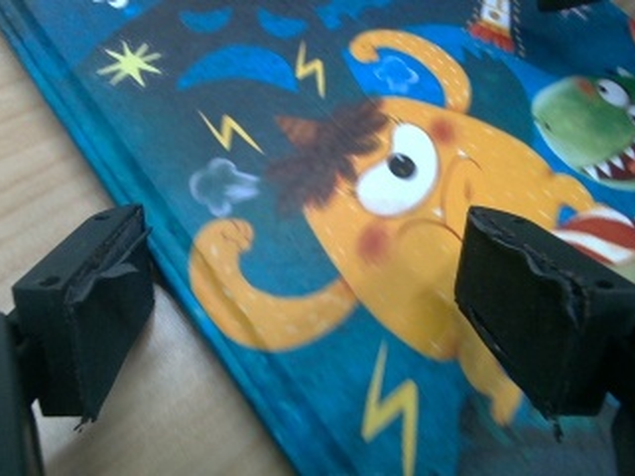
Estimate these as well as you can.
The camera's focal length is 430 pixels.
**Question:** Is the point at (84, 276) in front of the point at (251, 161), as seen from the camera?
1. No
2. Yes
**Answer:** 2

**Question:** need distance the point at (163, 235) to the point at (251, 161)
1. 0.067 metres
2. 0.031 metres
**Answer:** 2

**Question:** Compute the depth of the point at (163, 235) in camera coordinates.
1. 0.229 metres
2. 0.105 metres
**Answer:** 2

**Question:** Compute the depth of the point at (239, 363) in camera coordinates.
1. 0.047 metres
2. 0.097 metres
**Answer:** 2

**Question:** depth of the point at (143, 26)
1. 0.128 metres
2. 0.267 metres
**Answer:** 1

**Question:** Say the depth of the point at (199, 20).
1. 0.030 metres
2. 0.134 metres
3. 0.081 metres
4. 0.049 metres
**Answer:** 2

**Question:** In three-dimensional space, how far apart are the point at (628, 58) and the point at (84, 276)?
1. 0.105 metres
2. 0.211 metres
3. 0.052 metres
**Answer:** 2

